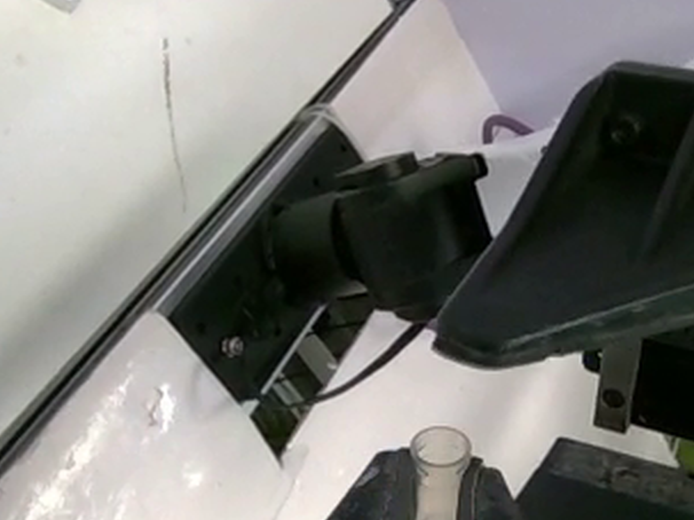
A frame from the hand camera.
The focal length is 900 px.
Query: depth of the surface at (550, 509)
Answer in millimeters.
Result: 189 mm
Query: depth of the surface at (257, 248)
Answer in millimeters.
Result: 555 mm
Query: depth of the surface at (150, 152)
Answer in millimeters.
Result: 527 mm
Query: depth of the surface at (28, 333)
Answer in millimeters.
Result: 454 mm
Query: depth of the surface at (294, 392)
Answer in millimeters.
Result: 576 mm
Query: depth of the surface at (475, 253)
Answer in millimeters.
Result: 486 mm
